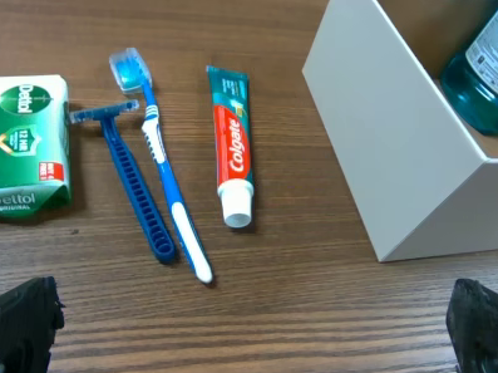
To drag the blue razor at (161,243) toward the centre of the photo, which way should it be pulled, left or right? Right.
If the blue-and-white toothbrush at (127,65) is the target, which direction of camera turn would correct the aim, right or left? Left.
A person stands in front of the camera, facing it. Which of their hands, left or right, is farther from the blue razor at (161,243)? Left.
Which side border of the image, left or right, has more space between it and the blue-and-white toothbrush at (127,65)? Right.
